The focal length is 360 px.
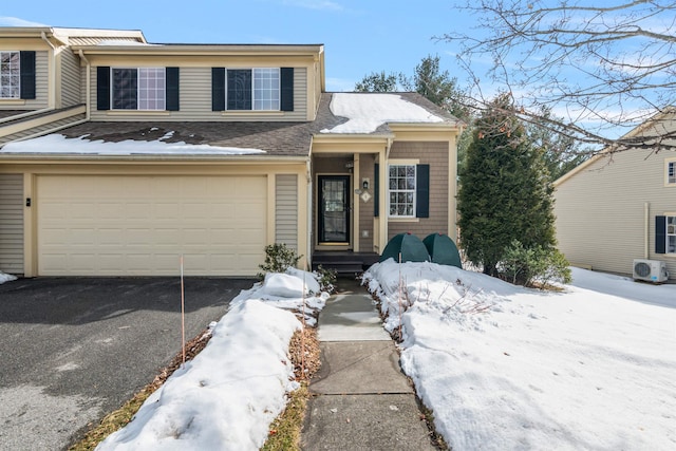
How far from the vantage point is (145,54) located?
31.0ft

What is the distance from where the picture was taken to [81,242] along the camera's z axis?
7.87 metres

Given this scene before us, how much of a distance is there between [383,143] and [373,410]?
6.96 meters

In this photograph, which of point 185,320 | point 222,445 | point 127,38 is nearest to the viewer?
point 222,445

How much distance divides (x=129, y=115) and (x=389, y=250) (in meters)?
7.67

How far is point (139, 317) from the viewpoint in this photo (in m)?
5.14

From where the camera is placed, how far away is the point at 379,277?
716cm

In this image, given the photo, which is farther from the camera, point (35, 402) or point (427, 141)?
point (427, 141)

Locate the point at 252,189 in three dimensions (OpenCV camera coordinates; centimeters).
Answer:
(-188, -79, 799)

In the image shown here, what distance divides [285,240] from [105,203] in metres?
4.01

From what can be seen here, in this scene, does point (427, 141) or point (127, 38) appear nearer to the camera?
point (427, 141)

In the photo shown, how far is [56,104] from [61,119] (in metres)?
0.53

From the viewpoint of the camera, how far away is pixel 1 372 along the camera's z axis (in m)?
3.45

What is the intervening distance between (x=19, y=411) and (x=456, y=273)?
6.51 metres

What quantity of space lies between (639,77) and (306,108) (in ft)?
24.9

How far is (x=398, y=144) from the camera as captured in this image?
32.5ft

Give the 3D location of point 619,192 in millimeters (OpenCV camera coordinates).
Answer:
(11493, -1337, 14758)

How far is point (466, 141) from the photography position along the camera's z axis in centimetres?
2052

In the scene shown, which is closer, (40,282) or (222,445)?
(222,445)

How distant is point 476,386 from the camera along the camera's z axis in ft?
9.79

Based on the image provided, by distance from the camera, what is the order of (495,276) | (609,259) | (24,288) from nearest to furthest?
1. (24,288)
2. (495,276)
3. (609,259)

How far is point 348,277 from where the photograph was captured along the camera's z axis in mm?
8586

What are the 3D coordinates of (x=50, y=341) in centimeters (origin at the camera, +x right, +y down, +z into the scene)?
(-337, 136, 423)
